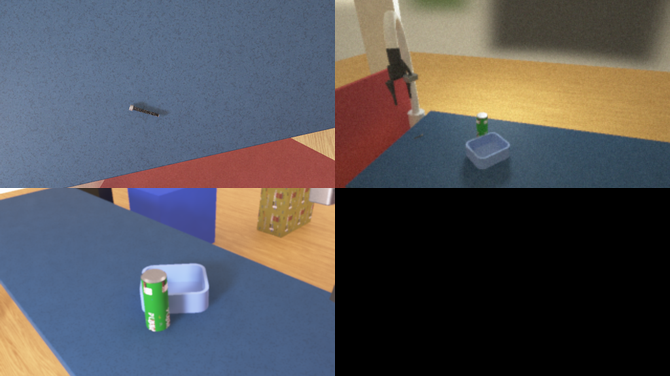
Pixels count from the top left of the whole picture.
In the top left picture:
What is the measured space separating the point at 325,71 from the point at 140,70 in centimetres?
26.2

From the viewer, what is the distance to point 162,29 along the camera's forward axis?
1.003 feet

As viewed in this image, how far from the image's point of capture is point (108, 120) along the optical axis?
12.49 inches

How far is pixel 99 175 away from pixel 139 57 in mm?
186

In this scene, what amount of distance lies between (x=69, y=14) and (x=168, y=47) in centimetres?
14.6

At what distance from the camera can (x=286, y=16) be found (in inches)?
11.90

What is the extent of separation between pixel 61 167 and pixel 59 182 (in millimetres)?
25

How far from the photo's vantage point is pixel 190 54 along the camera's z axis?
1.011 ft

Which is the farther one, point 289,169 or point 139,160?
point 289,169

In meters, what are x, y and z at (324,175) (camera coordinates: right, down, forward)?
(0.292, 0.152, 0.406)

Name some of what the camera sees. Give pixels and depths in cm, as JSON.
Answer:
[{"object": "bolt", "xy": [143, 110], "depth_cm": 30.8}]

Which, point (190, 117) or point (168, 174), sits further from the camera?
point (168, 174)

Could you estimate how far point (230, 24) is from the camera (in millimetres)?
304

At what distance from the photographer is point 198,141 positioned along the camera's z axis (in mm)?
318

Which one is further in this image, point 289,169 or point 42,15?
point 289,169

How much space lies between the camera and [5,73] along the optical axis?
31.3cm

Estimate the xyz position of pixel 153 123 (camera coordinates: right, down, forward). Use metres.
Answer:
(-0.020, 0.044, 0.317)

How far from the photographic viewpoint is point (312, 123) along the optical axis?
1.032ft
